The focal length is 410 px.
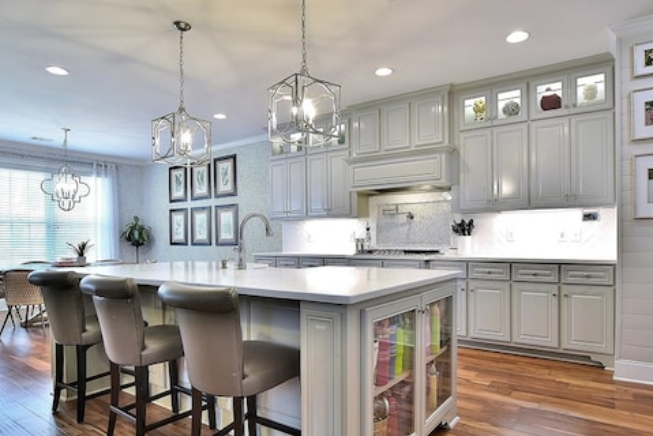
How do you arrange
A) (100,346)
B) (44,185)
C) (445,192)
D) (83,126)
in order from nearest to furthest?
1. (100,346)
2. (445,192)
3. (83,126)
4. (44,185)

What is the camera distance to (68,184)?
5.63 meters

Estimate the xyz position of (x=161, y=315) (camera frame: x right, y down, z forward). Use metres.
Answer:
(-1.07, 0.64, 2.70)

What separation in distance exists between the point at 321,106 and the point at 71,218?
500cm

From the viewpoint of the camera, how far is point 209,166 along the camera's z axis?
23.4 ft

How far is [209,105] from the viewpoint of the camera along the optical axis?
4.87m

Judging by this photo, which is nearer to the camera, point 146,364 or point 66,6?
point 146,364

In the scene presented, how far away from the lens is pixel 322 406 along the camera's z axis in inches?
61.0

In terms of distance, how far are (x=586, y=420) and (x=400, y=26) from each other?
2844 millimetres

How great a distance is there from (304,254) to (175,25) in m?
2.85

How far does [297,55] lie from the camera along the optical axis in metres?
3.54

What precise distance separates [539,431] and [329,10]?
2.88 metres

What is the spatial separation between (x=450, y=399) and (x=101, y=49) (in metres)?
3.62

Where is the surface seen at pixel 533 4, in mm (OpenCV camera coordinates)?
(1366, -1399, 2747)

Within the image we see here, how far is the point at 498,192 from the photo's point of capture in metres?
3.99

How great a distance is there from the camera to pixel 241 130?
5.98 metres

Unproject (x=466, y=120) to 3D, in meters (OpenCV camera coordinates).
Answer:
(1.44, -0.99, 4.24)

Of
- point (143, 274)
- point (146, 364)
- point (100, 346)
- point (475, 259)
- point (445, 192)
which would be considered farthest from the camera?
point (445, 192)

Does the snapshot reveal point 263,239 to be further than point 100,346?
Yes

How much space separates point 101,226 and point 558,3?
24.5 ft

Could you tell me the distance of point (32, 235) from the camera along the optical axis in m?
6.81

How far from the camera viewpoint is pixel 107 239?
296 inches

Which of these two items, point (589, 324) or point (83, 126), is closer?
point (589, 324)
